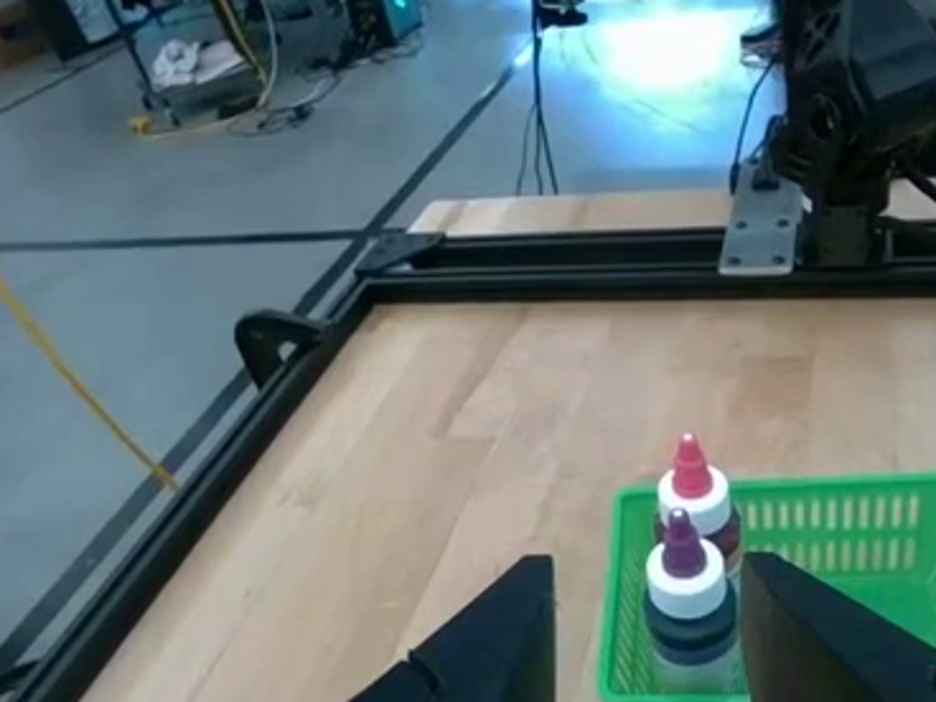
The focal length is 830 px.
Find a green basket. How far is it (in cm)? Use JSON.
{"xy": [878, 532], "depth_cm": 36.8}
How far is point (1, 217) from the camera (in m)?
3.491
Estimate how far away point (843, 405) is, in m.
0.476
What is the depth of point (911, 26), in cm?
45.6
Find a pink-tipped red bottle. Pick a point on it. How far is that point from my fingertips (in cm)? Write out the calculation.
Where the fingertips would meet: at (642, 582), depth ≈ 11.0 cm
Pink-tipped red bottle: at (693, 489), depth ≈ 29.9 cm
Forward = object depth − fingertip depth = 29.9 − 11.0 = 18.9 cm
Right of the fingertips ≈ 3.6 cm
Down from the fingertips ≈ 0.0 cm
Distance = √(forward² + right² + down²) = √(18.9² + 3.6² + 0.0²) = 19.2 cm
